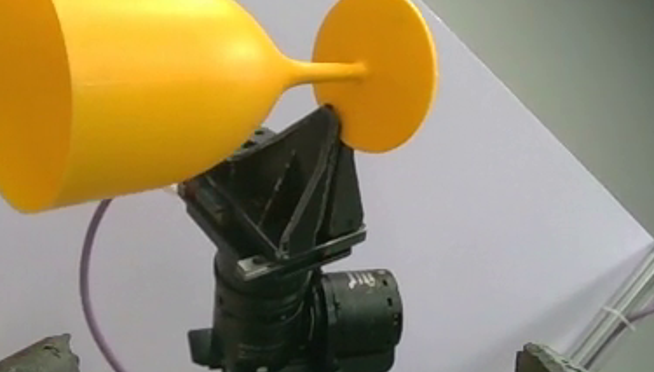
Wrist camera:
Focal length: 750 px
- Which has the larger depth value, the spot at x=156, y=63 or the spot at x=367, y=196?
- The spot at x=367, y=196
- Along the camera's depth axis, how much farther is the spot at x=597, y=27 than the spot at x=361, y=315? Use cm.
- 184.3 cm
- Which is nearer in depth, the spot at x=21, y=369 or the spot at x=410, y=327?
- The spot at x=21, y=369
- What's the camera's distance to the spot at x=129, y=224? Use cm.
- 78.3 cm
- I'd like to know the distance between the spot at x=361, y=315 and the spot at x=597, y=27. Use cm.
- 209.0 cm
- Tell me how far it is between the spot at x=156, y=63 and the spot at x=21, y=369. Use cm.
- 12.6 cm
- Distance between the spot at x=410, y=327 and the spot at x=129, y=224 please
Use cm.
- 32.6 cm
